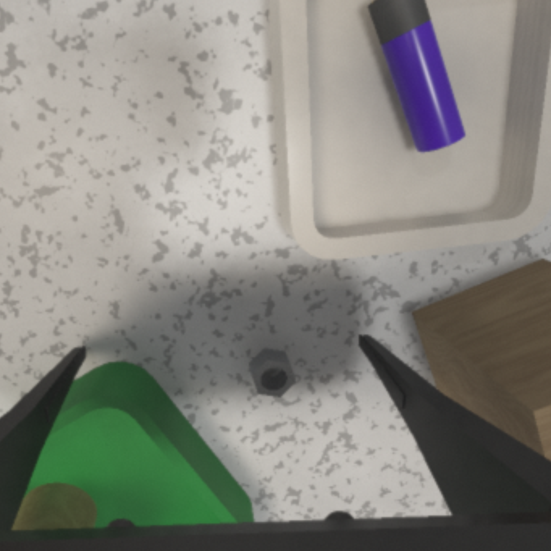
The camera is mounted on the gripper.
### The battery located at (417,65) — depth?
10.9 centimetres

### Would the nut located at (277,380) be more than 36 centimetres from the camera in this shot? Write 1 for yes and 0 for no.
0

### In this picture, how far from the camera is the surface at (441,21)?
11.9 centimetres

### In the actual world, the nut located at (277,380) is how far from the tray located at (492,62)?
14.0 centimetres

